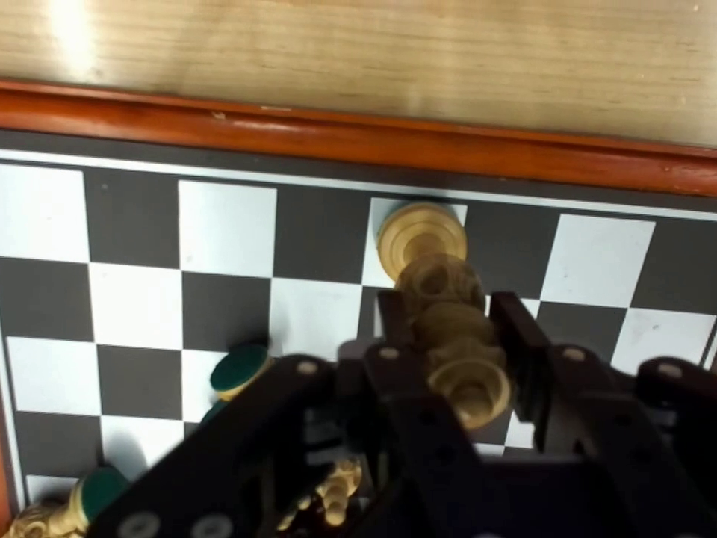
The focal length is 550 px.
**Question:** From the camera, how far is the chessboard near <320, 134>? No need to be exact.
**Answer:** about 0.22 meters

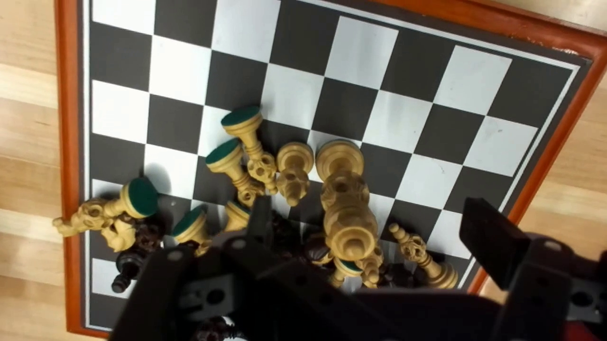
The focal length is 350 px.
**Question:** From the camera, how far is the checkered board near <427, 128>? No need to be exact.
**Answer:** about 0.25 meters

